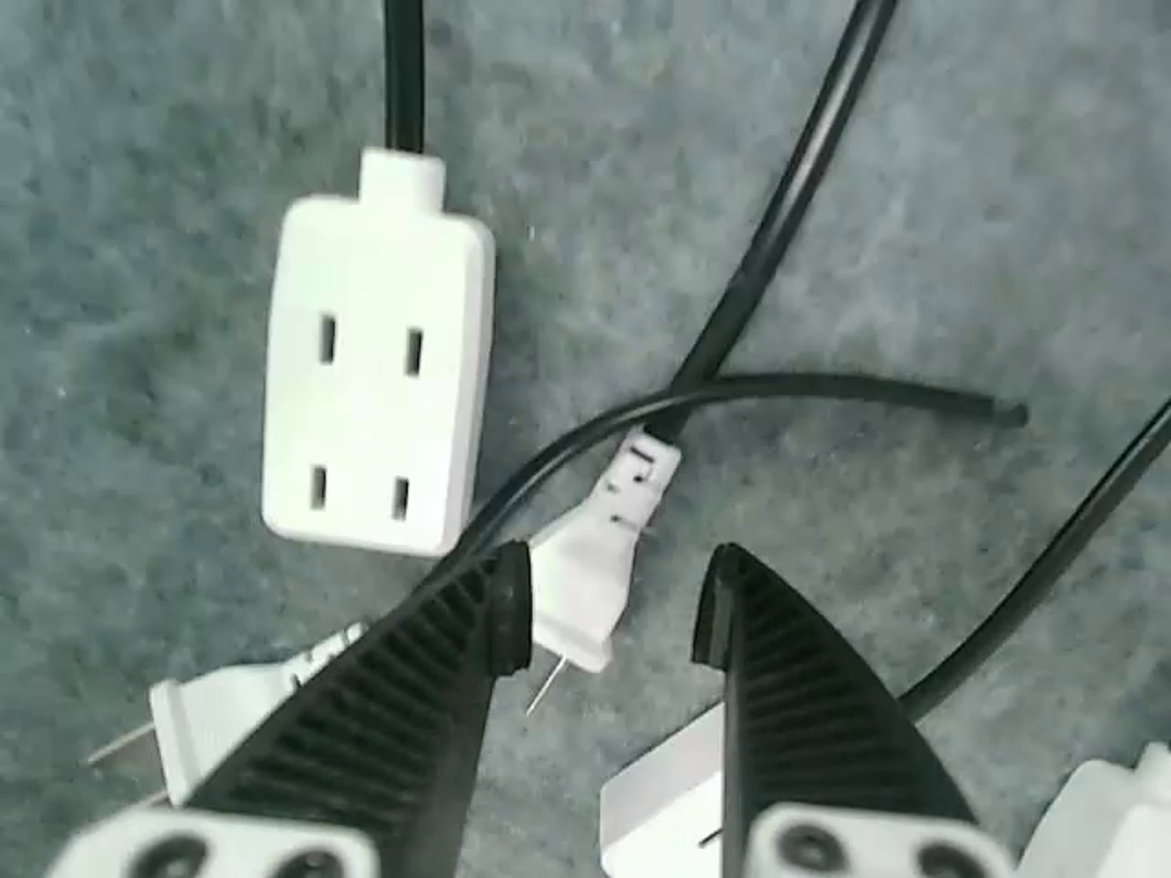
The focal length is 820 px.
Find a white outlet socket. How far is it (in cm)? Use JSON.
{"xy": [376, 405], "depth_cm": 12.0}
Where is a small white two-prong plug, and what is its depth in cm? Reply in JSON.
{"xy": [595, 558], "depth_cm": 13.6}
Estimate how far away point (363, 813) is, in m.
0.083
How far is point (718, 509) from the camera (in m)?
0.143
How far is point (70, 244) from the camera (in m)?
0.132
